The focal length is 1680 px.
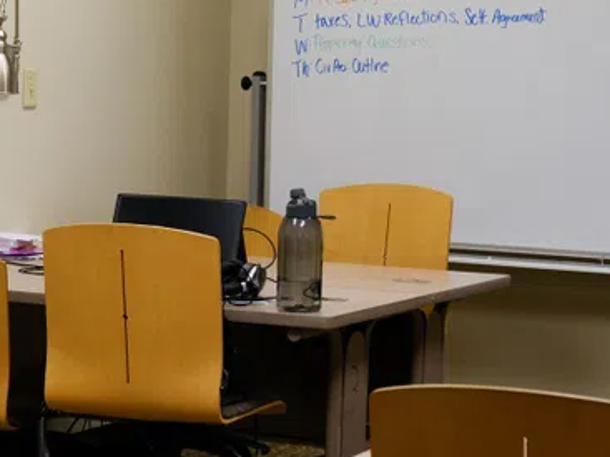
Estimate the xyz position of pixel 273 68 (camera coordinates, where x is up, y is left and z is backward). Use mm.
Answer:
(556, 111, -5894)

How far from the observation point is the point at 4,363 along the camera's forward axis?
3981 millimetres

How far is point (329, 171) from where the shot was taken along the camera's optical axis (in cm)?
588

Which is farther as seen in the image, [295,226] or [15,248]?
[15,248]

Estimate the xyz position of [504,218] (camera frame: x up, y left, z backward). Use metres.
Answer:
(0.03, -0.66, -5.72)

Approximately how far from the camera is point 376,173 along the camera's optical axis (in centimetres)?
584

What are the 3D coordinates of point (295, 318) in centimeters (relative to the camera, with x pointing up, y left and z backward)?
(-21, 2, -389)

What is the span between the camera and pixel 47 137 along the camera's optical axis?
542 cm

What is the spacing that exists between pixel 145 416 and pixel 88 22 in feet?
6.76

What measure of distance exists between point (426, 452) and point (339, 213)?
11.4ft

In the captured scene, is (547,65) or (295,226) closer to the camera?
(295,226)

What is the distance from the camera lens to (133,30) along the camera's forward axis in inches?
231

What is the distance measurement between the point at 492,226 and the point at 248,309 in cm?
194

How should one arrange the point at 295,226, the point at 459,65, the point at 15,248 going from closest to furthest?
the point at 295,226
the point at 15,248
the point at 459,65

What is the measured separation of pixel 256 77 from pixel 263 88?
0.05m

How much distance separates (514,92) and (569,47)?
0.74ft

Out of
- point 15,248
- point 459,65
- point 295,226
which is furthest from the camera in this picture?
point 459,65

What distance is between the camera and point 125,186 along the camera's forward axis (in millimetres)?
5911

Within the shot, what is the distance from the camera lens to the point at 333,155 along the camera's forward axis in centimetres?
587

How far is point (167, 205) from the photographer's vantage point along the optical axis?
4276 mm

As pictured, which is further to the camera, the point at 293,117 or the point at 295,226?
the point at 293,117

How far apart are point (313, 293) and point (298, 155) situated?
190 centimetres

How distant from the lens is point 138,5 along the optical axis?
590 cm
